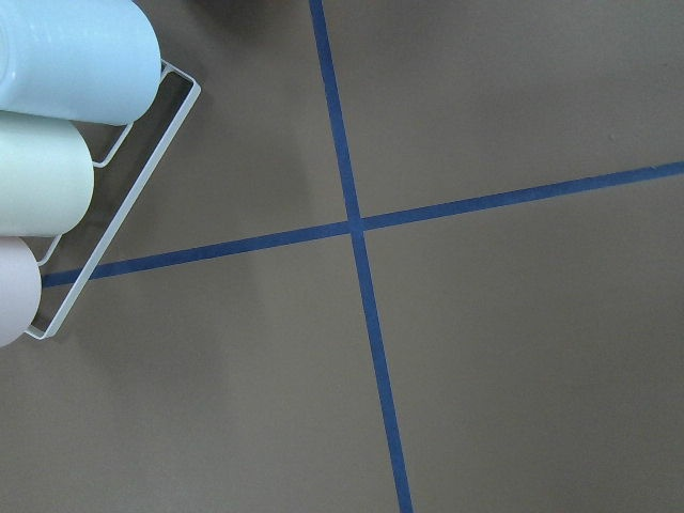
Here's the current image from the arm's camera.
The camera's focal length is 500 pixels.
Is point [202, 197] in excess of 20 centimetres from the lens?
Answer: yes
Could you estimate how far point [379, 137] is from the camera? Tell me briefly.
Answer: About 38.8 centimetres.
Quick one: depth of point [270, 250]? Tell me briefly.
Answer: 38.8 centimetres from the camera.
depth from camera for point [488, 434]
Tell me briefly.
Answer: Somewhere near 38.7 centimetres.
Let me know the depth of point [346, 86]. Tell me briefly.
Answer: 38.8 centimetres or so.
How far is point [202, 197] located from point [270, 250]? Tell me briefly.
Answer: 6.8 centimetres or so.
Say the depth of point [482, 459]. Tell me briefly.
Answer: About 38.7 centimetres from the camera.
